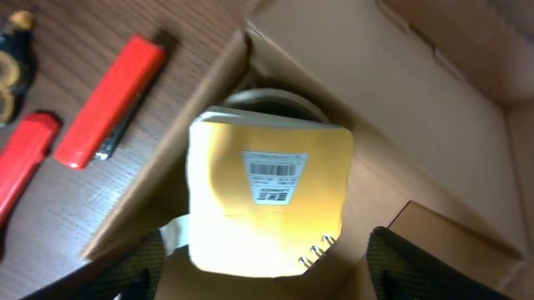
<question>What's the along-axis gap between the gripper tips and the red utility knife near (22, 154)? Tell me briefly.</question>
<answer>Approx. 11.1 cm.</answer>
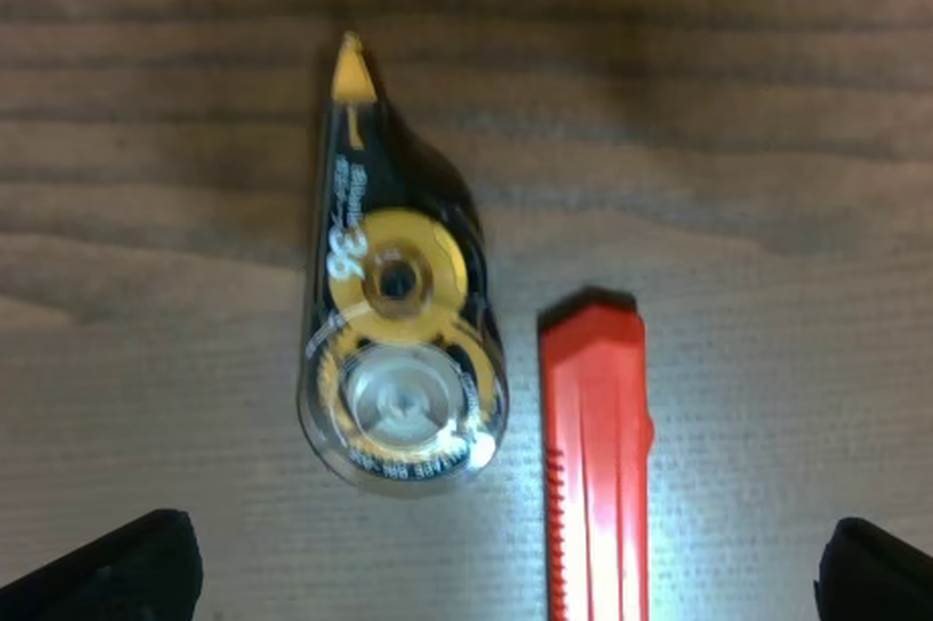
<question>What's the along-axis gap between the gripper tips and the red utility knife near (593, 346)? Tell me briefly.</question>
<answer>Approx. 6.0 cm.</answer>
